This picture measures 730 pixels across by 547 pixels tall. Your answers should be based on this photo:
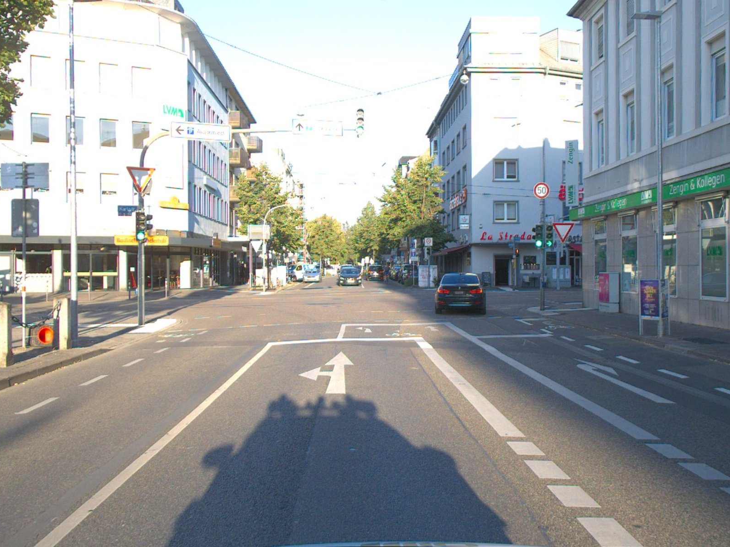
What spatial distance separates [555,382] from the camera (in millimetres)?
10355

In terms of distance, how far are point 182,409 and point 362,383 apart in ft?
8.22

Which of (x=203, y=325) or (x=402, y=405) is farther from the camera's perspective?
(x=203, y=325)

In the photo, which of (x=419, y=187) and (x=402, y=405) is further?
(x=419, y=187)

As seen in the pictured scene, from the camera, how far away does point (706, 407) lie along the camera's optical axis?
869 cm

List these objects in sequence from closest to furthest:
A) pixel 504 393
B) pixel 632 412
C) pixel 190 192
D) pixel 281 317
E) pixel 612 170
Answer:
1. pixel 632 412
2. pixel 504 393
3. pixel 281 317
4. pixel 612 170
5. pixel 190 192

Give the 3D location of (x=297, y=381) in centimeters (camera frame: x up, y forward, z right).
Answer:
(-141, 1006, -91)

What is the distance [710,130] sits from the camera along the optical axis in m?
18.7

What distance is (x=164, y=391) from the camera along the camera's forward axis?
32.0 feet

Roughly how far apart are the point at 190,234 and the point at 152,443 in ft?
139

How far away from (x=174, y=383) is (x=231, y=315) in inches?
539

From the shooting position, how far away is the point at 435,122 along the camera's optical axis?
76.7 m

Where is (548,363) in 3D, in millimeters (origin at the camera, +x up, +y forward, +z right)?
(-1471, 12566, 3149)

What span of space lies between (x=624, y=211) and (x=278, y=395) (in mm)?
18489

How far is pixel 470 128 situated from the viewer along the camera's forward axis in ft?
186

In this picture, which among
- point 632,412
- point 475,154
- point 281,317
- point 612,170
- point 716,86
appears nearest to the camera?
point 632,412

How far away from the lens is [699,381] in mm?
10847

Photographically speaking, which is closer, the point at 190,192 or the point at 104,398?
the point at 104,398

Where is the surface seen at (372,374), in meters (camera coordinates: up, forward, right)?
(-1.41, 10.85, 0.12)

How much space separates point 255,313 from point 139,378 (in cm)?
1366

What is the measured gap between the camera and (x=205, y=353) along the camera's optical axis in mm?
13932

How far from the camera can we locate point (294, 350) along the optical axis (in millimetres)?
14158

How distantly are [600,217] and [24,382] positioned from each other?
853 inches
